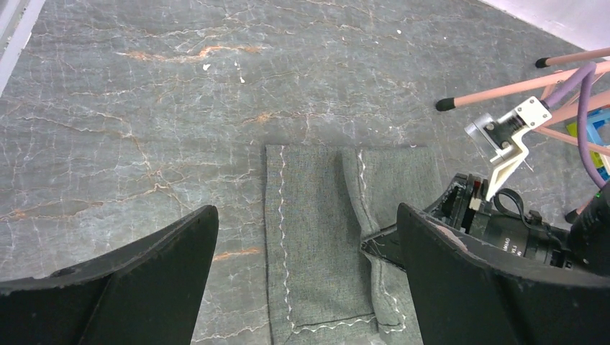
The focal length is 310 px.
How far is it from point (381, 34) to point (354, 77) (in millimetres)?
104

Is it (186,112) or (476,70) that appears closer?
(186,112)

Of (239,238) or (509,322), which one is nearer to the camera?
(509,322)

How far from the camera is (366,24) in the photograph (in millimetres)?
500

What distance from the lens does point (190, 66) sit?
38.9 centimetres

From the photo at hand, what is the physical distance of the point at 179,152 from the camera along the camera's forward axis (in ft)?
1.184

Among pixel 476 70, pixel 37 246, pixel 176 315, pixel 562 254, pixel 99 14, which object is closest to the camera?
pixel 176 315

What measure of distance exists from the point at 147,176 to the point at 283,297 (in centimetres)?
20.6

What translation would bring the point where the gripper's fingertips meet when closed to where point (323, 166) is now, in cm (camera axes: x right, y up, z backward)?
(2.0, 2.8, -26.6)

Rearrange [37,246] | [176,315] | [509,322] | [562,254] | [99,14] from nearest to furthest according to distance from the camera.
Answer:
[509,322]
[176,315]
[562,254]
[37,246]
[99,14]

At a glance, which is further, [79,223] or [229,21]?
[229,21]

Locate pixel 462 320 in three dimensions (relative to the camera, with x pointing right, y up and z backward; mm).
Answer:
(43, -41, -86)

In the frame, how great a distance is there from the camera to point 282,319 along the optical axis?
35.5cm

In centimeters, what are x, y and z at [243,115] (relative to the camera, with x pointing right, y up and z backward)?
(-8.5, 7.4, -39.7)

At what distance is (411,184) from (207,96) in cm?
30.7

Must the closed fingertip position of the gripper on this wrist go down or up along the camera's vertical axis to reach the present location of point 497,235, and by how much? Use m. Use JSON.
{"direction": "down", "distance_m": 0.031}

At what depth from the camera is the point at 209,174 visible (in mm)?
366

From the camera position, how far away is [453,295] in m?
0.091

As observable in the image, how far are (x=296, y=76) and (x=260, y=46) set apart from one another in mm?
64

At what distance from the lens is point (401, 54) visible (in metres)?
0.509

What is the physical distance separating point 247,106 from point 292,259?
0.201 metres

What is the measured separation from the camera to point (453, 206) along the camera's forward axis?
0.263 m

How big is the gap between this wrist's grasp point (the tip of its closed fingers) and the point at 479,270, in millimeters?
85

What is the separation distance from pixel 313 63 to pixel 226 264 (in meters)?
0.297

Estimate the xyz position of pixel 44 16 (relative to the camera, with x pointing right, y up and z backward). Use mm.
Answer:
(-299, 177, -347)

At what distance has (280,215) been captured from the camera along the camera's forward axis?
0.381 metres

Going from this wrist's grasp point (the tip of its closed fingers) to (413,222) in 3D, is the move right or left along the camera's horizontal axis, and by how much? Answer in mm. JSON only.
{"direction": "right", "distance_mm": 44}
